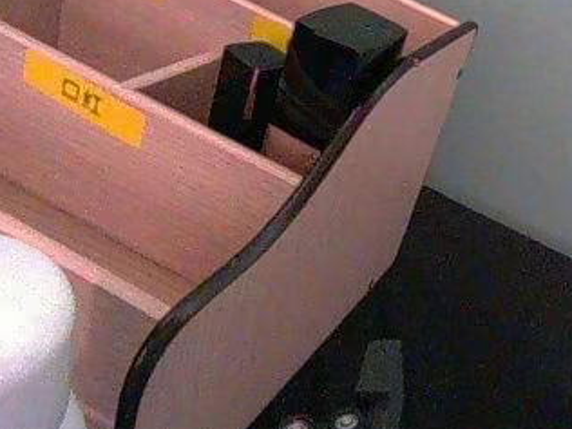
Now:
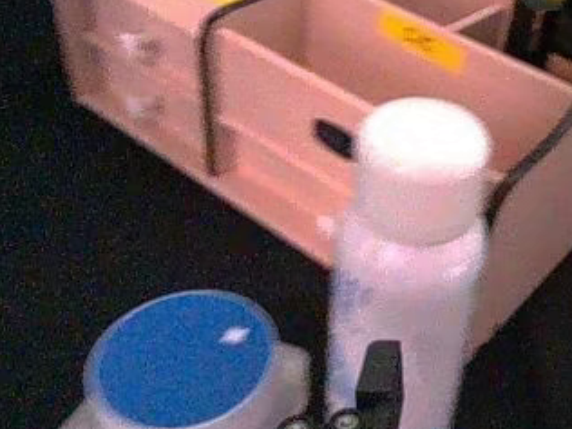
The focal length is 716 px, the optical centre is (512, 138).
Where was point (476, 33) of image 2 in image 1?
[173, 91]
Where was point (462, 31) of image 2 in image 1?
[147, 89]
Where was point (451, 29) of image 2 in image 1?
[131, 86]
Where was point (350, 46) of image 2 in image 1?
out of view
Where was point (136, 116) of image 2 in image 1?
out of view
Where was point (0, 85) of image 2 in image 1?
out of view
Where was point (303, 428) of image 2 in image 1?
on the gripper
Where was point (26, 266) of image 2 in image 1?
out of view
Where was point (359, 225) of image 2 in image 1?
out of view
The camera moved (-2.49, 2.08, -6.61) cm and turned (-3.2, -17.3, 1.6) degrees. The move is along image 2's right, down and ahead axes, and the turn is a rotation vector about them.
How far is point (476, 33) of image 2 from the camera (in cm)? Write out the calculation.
Match in image 1: (173, 91)
Lens distortion: small
Corrected for the turn = (173, 91) rotated by (3.2, 17.3, -1.6) degrees = (408, 62)
Shift in x = 408 - 476 = -68 px
Pixels from centre = 408 - 512 = -104 px
Depth = (focal length * move right - pixels from centre * move ahead) / shift = (716 * (-2.49) - (-104) * (-6.61)) / (-68) = (-1782.84 - 687.44) / (-68) = -2470.28 / (-68) = 36.3 cm
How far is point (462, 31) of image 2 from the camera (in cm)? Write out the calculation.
Match in image 1: (147, 89)
Lens distortion: small
Corrected for the turn = (147, 89) rotated by (3.2, 17.3, -1.6) degrees = (387, 61)
Shift in x = 387 - 462 = -75 px
Pixels from centre = 387 - 512 = -125 px
Depth = (focal length * move right - pixels from centre * move ahead) / shift = (716 * (-2.49) - (-125) * (-6.61)) / (-75) = (-1782.84 - 826.25) / (-75) = -2609.09 / (-75) = 34.8 cm
